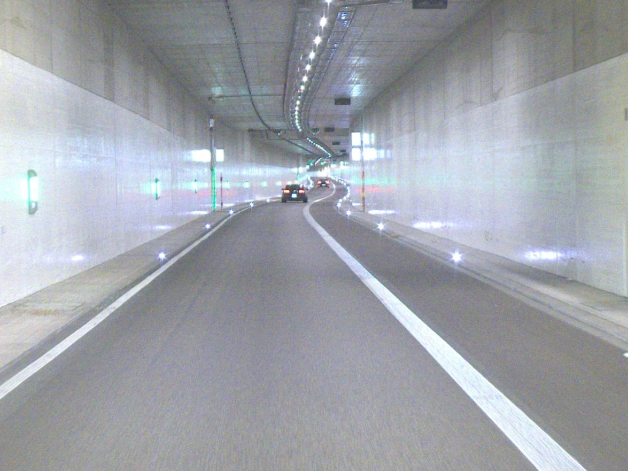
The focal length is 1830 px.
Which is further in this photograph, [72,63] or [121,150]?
[121,150]

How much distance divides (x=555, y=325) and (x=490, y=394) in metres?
6.42

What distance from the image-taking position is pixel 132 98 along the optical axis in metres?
36.5

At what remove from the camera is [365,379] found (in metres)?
14.4

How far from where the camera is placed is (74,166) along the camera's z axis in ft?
87.5

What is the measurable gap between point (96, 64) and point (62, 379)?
1602 centimetres

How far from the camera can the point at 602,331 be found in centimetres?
1876

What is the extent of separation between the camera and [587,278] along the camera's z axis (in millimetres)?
27135

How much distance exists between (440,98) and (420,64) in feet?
14.2

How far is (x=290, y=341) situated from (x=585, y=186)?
10.4 metres

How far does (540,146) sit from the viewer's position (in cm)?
3187

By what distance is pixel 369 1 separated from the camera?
34.2 metres

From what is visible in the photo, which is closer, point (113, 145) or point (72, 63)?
point (72, 63)

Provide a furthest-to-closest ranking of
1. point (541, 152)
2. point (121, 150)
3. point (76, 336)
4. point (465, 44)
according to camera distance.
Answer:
point (465, 44)
point (121, 150)
point (541, 152)
point (76, 336)

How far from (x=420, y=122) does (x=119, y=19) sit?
89.3 feet

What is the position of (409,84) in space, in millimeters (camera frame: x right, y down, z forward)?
(3412, -5411, 65799)

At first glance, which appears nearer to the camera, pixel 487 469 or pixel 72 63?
pixel 487 469

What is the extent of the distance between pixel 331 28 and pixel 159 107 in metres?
5.35

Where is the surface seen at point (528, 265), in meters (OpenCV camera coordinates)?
(3.73, 0.52, 31.89)

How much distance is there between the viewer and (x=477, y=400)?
13.0m

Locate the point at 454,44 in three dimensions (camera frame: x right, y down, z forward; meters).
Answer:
(3.62, -4.90, 47.32)

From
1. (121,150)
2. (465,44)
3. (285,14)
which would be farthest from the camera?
(465,44)

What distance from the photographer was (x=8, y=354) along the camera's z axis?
53.0 ft
